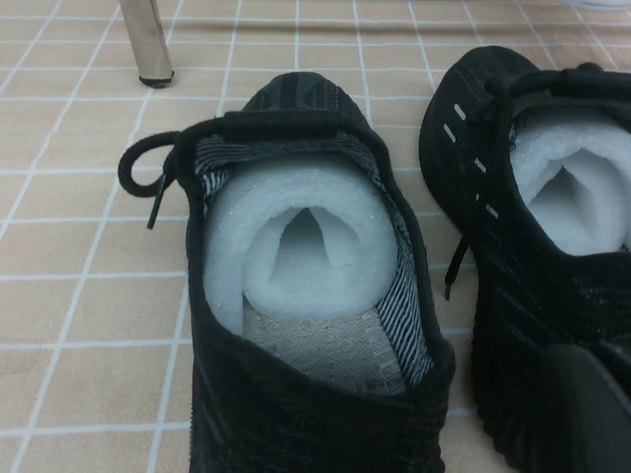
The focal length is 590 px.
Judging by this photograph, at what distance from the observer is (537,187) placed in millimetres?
237

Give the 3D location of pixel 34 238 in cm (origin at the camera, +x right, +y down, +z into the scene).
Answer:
(-13.8, 0.1, 30.5)

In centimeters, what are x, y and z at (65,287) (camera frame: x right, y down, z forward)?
(-11.4, 2.3, 28.2)

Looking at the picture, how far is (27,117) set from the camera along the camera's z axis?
1.258 ft

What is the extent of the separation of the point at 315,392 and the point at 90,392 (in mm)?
133

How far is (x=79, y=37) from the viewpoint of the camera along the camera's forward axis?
1.514 feet

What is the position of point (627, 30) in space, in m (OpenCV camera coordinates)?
(0.253, -0.168, 0.470)

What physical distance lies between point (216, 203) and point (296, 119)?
1.53 inches

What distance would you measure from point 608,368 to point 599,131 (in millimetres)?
148

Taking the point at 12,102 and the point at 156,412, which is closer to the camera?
the point at 156,412

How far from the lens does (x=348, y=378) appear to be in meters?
0.202

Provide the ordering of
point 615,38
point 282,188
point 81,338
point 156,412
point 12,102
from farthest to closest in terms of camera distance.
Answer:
point 615,38, point 12,102, point 81,338, point 156,412, point 282,188

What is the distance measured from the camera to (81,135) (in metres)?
0.369

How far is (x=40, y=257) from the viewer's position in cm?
29.5

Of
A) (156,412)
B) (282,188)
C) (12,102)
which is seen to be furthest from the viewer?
(12,102)

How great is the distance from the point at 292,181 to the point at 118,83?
0.258m

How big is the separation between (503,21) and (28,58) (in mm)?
362

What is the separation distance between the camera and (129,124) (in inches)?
14.86

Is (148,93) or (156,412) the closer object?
(156,412)

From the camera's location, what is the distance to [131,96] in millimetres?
401

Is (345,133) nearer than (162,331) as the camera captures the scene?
Yes

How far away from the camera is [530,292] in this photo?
193 millimetres

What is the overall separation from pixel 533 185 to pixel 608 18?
33.7 centimetres
